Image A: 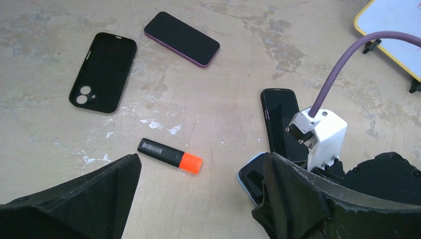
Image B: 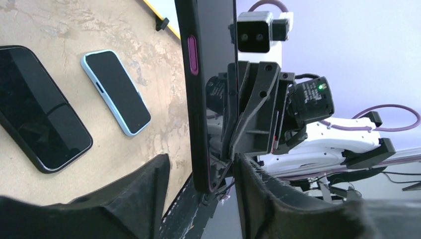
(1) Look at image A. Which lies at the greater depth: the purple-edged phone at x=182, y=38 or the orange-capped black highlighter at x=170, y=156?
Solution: the purple-edged phone
